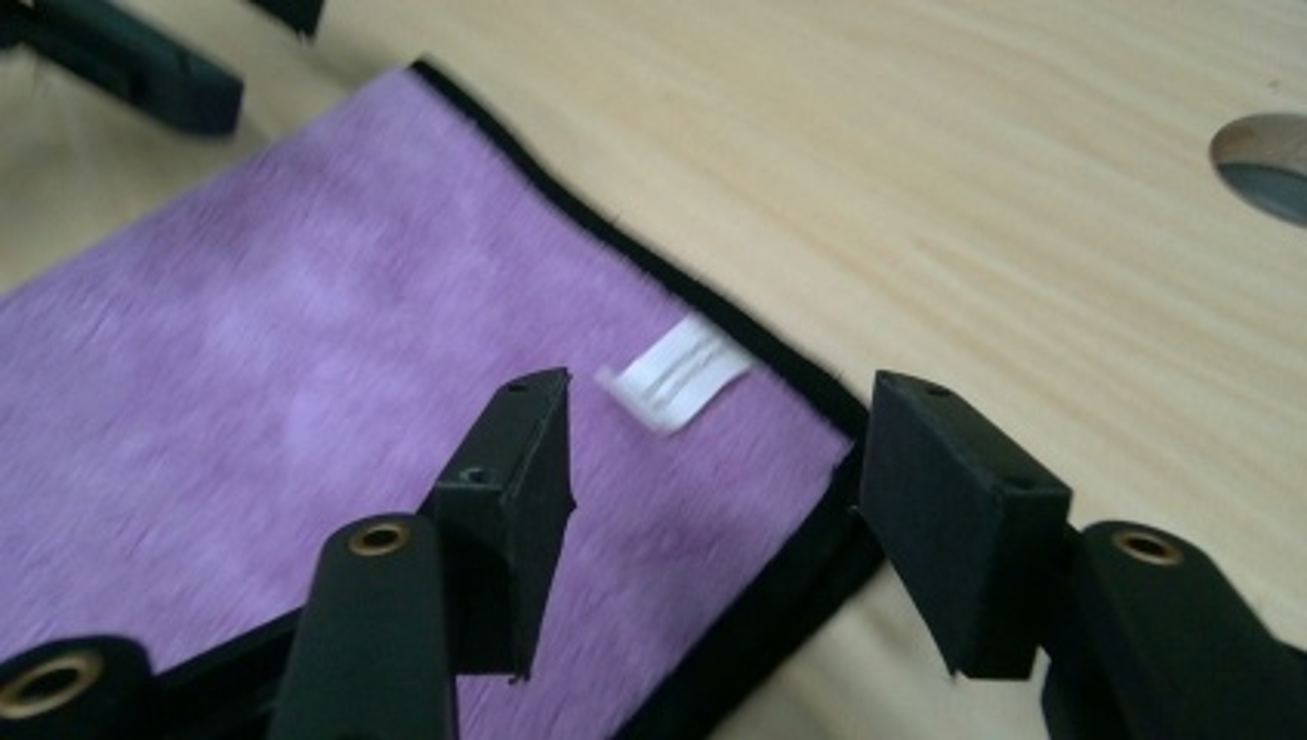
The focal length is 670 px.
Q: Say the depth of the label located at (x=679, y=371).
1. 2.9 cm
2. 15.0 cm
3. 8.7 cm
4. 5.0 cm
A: 2.
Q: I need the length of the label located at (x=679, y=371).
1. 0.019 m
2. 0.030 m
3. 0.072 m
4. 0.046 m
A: 2.
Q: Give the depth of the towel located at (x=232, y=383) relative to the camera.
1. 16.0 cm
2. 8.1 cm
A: 1.
